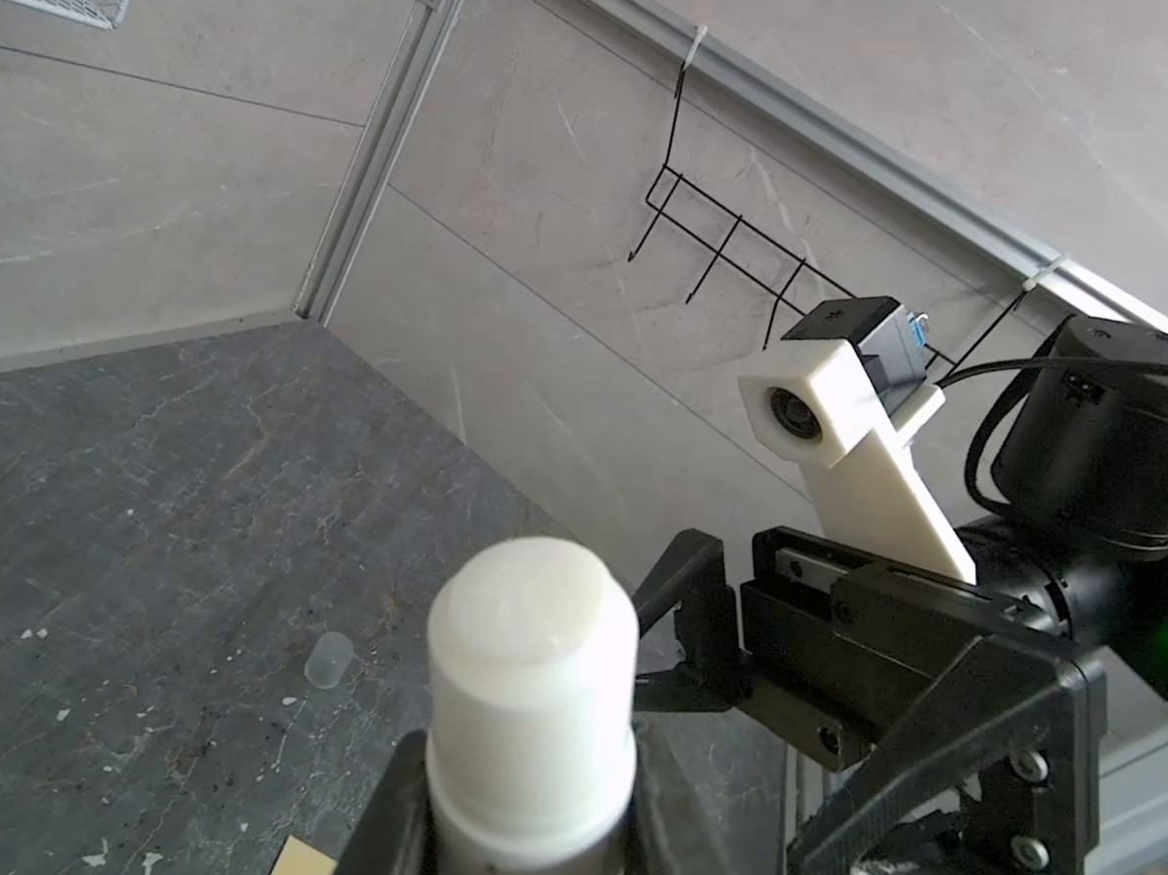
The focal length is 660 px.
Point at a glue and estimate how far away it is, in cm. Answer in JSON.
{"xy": [532, 705], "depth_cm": 6.5}
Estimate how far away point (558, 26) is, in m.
0.717
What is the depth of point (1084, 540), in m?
0.221
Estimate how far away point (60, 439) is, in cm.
49.8
